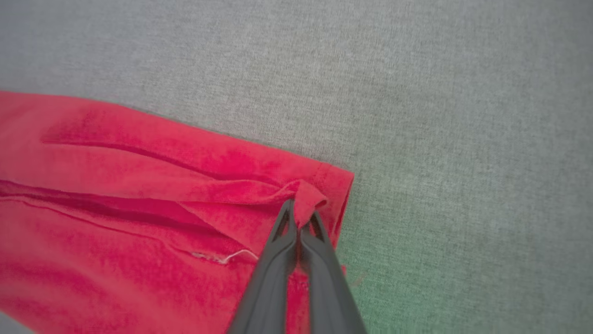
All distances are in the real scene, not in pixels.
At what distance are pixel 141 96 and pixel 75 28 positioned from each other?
11.0 cm

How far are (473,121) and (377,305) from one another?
0.120 meters

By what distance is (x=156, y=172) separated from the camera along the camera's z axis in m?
0.127

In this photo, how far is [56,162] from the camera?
0.131 metres

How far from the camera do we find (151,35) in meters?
0.171

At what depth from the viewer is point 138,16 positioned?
17.9 centimetres

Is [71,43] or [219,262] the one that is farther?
[71,43]

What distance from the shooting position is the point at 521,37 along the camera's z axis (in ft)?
0.500

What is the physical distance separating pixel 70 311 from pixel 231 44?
19.1 cm

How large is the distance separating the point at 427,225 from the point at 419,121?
0.061 meters

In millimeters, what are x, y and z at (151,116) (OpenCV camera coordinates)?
(-90, -31, 141)

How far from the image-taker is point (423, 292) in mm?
117

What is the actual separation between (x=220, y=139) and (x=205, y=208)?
4.0 centimetres

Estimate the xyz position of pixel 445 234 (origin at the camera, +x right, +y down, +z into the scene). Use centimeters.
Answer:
(8.1, 3.7, 12.2)

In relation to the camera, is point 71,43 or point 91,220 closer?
point 91,220

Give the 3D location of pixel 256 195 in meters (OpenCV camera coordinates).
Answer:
(-0.020, 0.015, 0.118)

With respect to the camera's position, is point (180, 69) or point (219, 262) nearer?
point (219, 262)

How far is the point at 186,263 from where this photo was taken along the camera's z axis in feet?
0.391

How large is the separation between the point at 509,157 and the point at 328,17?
14.8 centimetres

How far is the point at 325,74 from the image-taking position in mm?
150

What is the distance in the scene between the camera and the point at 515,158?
0.423ft
